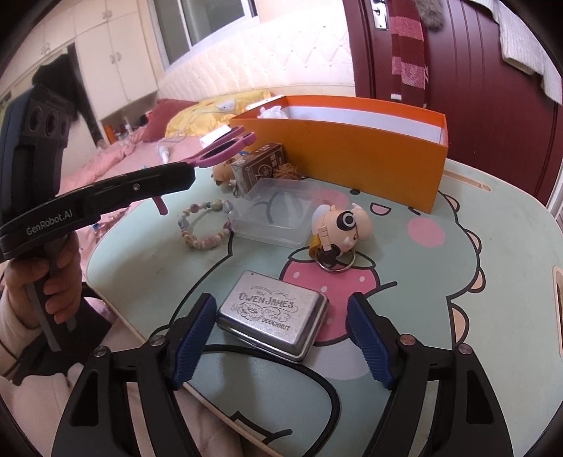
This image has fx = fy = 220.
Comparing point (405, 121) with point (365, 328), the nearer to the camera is point (365, 328).
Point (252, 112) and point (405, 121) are 8.0 in apart.
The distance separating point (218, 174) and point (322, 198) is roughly 4.6 in.
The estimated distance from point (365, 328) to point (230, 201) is 7.3 in.
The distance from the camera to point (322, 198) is 7.8 in.
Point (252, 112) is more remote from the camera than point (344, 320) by 5.6 in.
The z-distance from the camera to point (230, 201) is 8.9 in.
